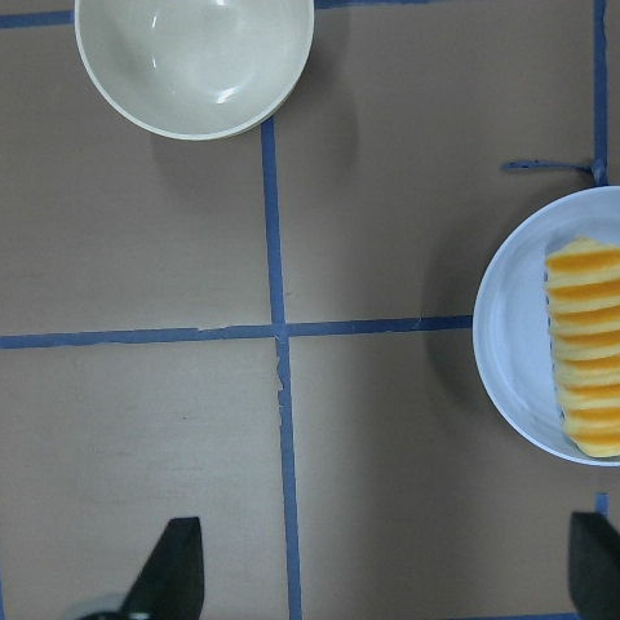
The separation between the fingertips and the bread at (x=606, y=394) measures 0.30 meters.
